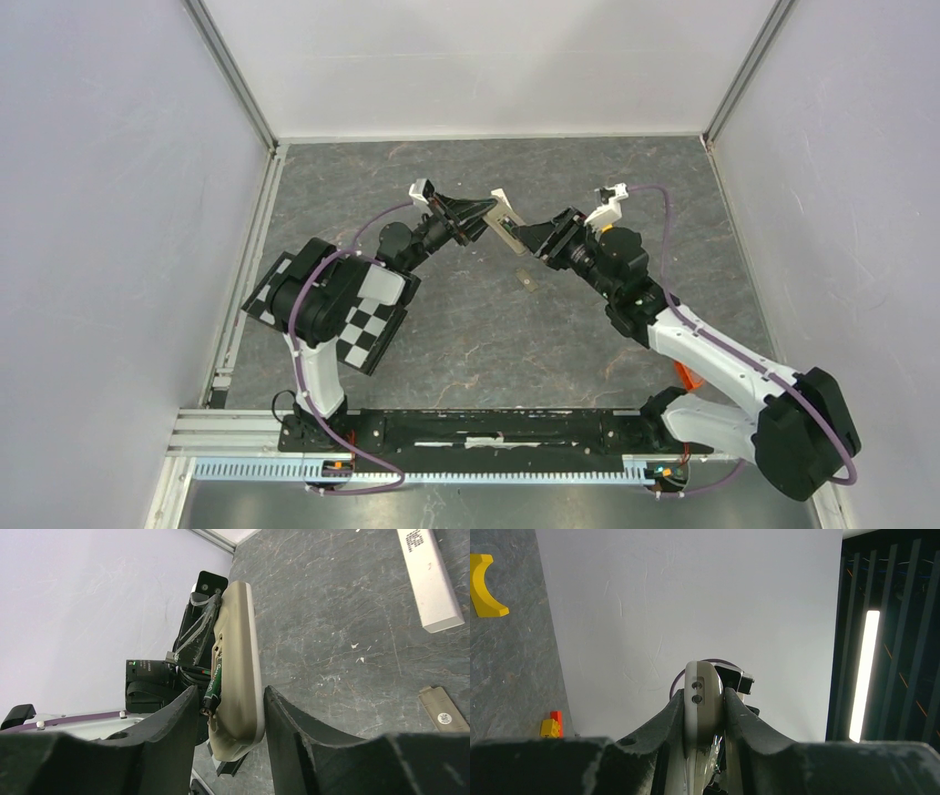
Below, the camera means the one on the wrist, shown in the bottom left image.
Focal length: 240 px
Operator: How close are the fingertips to the remote control located at 239,668, distance-wise? Use a full sentence.
Robot: The straight-line distance between the gripper tips and the remote control located at 239,668 is 1.9 centimeters.
